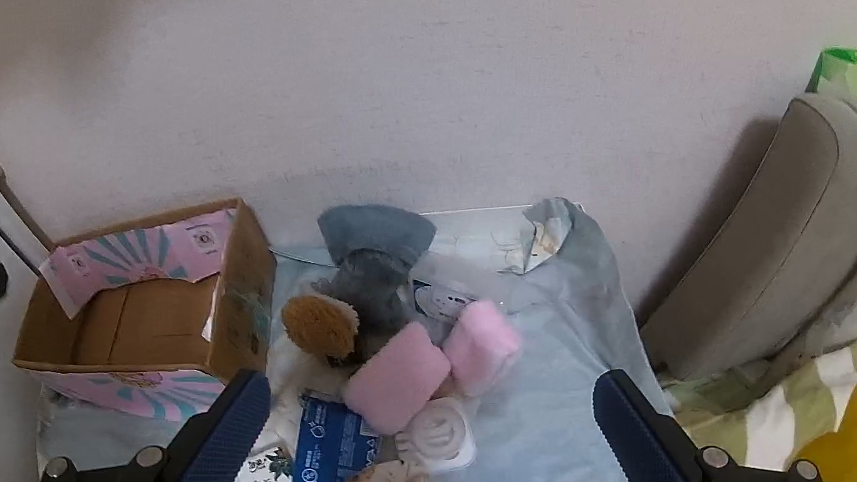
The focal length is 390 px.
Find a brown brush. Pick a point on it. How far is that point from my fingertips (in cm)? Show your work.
Where the fingertips would meet: at (427, 364), depth ≈ 12.9 cm
Brown brush: at (319, 325), depth ≈ 26.6 cm
Ahead = object depth − fingertip depth = 26.6 − 12.9 = 13.7 cm
Right of the fingertips ≈ -7.6 cm
Down from the fingertips ≈ 1.2 cm
Total distance = √(ahead² + right² + down²) = √(13.7² + (-7.6)² + 1.2²) = 15.7 cm
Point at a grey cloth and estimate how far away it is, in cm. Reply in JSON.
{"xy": [376, 243], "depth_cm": 32.3}
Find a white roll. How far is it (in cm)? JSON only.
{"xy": [439, 435], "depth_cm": 26.4}
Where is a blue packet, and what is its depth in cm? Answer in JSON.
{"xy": [326, 463], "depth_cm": 24.2}
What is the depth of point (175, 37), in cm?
20.7
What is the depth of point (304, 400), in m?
0.274
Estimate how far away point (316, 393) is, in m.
0.293
